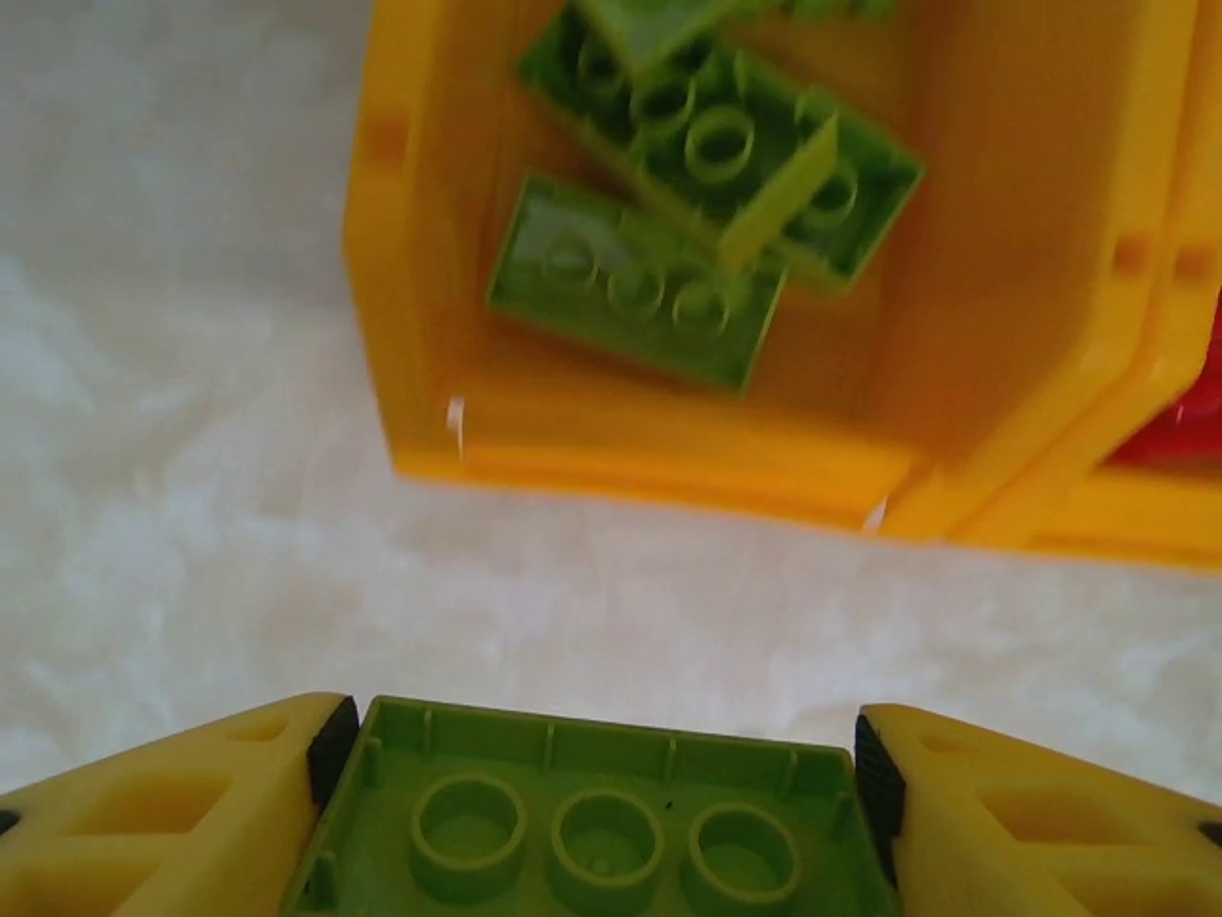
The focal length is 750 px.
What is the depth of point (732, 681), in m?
0.200
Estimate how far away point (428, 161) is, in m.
0.115
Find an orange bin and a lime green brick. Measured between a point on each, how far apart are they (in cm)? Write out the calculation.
Orange bin: at (905, 400), depth ≈ 16.8 cm
Lime green brick: at (600, 276), depth ≈ 17.4 cm
Offset across the image ≈ 7.4 cm
Depth offset = 17.4 - 16.8 = 0.6 cm
Straight-line distance = √(offset across the image² + depth offset²) = √(7.4² + 0.6²) = 7.4 cm
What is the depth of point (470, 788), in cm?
8.1
